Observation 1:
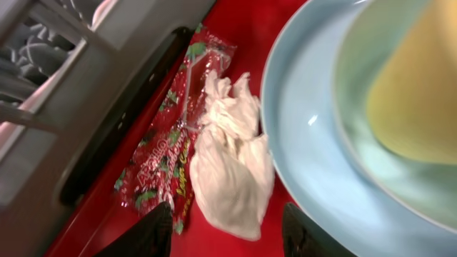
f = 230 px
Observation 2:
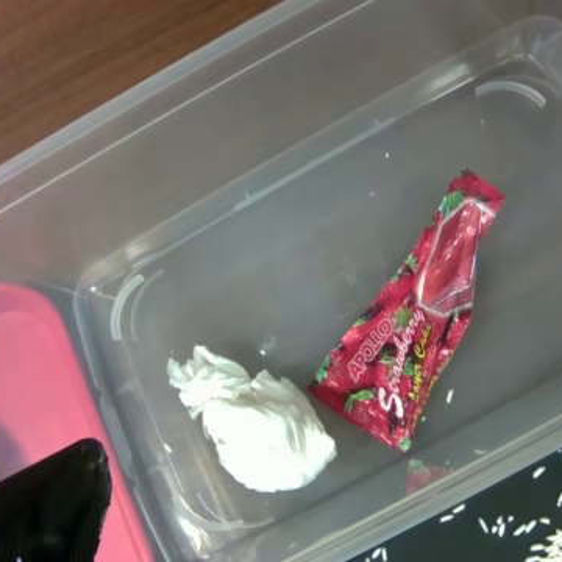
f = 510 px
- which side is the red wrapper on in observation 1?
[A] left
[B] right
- [A]
